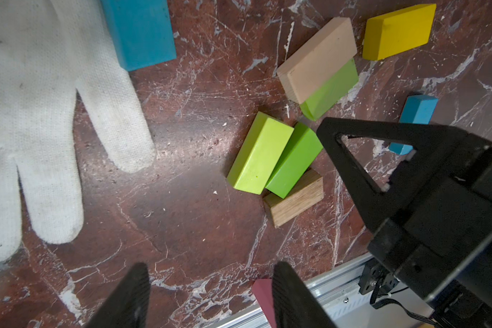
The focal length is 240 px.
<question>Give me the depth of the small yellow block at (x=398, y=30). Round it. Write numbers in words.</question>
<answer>nineteen centimetres</answer>
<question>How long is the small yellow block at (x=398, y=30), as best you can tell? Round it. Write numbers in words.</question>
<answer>six centimetres</answer>
